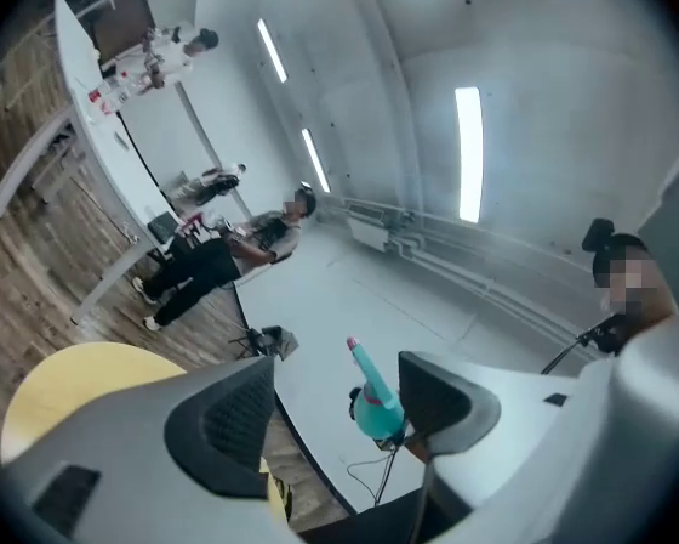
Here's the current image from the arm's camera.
**Is the distance from the camera to pixel x=287, y=421 greater than the distance to pixel x=331, y=94?
[A] Yes [B] No**
B

**Based on this photo, what's the distance between pixel x=336, y=180 and pixel x=383, y=363?
[A] 0.60 m [B] 2.41 m [C] 1.20 m [D] 4.82 m**
D

**Distance of pixel x=371, y=241 relative to pixel x=331, y=94?
[A] 1.87 m [B] 0.93 m [C] 3.76 m**
C

